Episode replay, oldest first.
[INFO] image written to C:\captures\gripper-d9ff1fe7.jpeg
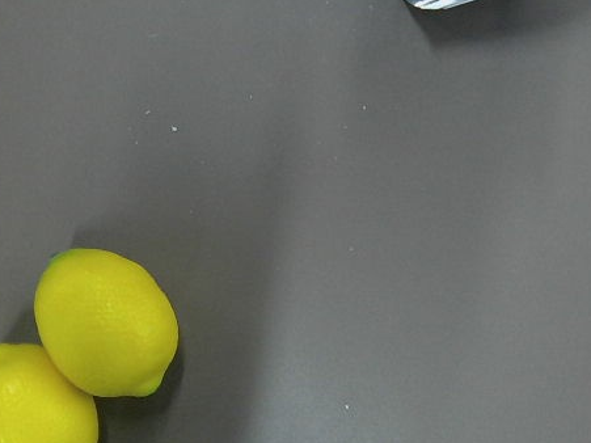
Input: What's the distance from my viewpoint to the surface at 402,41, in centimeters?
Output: Depth: 37.0 centimetres.
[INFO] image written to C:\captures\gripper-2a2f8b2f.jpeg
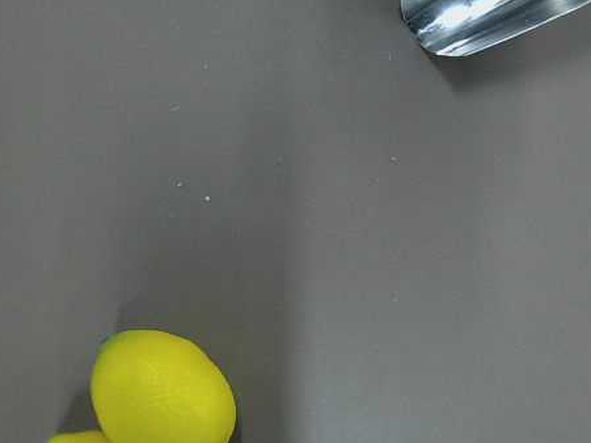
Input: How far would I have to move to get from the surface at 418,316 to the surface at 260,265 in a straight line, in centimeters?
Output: Roughly 10.4 centimetres in a straight line.
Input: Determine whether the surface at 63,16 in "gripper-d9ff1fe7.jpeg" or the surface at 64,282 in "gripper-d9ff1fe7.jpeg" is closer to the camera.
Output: The surface at 64,282 in "gripper-d9ff1fe7.jpeg" is nearer.
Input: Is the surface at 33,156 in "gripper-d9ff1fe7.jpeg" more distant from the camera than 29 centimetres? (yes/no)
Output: Yes
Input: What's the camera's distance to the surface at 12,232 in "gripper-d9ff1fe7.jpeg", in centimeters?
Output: I'd estimate 39.5 centimetres.
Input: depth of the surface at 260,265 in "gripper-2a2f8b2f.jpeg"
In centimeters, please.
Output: Close to 38.5 centimetres.
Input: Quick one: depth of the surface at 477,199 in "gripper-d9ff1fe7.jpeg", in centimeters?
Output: Depth: 36.8 centimetres.
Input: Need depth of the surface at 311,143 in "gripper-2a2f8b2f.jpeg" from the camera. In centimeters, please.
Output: 38.0 centimetres, roughly.
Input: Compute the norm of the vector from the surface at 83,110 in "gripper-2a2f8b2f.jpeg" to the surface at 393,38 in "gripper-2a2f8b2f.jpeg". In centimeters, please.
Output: roughly 20.3 centimetres
